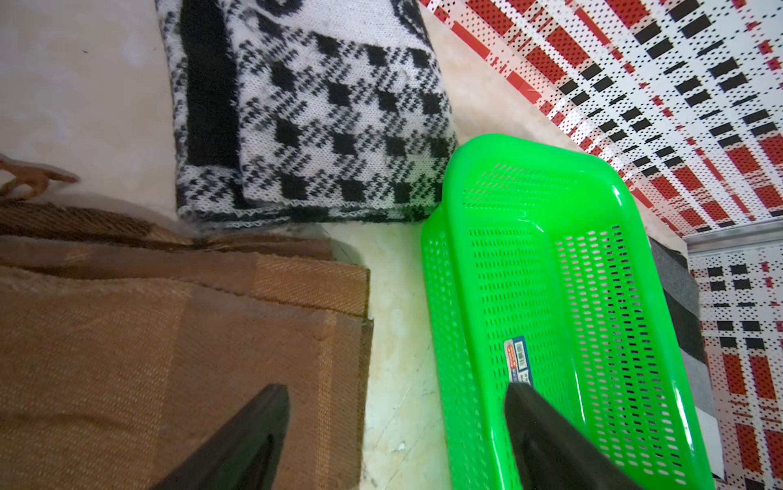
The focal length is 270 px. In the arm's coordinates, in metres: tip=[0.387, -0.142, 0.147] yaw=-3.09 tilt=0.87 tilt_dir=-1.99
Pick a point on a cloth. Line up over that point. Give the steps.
Cloth: at (314, 125)
Spot straight below the gripper: (320, 363)
Gap right in the picture ≈ -0.020 m
Gap up in the picture ≈ 0.159 m
Picture right, in the arm's axes = (cos(yaw), sin(yaw)) = (cos(-3.09), sin(-3.09)) = (-0.999, -0.052)
Picture up, in the arm's axes = (-sin(yaw), cos(yaw)) = (0.052, -0.999)
Move = gap right × picture right + gap up × picture up = -0.020 × (-0.999, -0.052) + 0.159 × (0.052, -0.999) = (0.028, -0.158) m
New position = tip + move = (0.387, -0.142) + (0.028, -0.158) = (0.415, -0.300) m
Distance to move = √(0.028² + (-0.158)²) = 0.160 m
Lined up before the move (within 0.02 m)? 0.160 ≥ 0.02, so no
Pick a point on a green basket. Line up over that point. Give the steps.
Green basket: at (545, 293)
Spot straight below the gripper: (320, 363)
Gap right in the picture ≈ 0.277 m
Gap up in the picture ≈ 0.060 m
Picture right, in the arm's axes = (cos(yaw), sin(yaw)) = (cos(-3.09), sin(-3.09)) = (-0.999, -0.052)
Picture up, in the arm's axes = (-sin(yaw), cos(yaw)) = (0.052, -0.999)
Move = gap right × picture right + gap up × picture up = 0.277 × (-0.999, -0.052) + 0.060 × (0.052, -0.999) = (-0.274, -0.074) m
New position = tip + move = (0.387, -0.142) + (-0.274, -0.074) = (0.113, -0.216) m
Distance to move = √((-0.274)² + (-0.074)²) = 0.284 m
Lined up before the move (within 0.02 m)? 0.284 ≥ 0.02, so no
